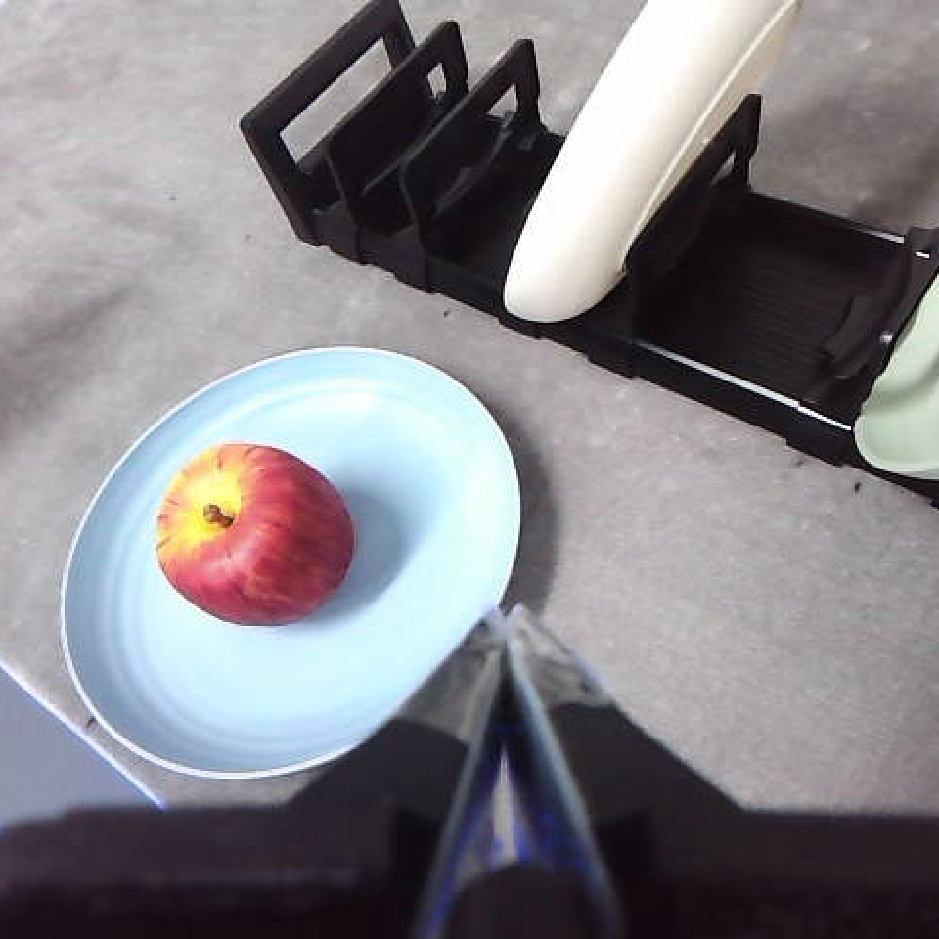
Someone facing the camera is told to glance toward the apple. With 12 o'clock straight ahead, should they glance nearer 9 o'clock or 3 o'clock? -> 3 o'clock
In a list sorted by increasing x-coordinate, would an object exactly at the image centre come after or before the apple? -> After
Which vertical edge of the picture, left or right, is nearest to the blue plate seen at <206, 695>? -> Left
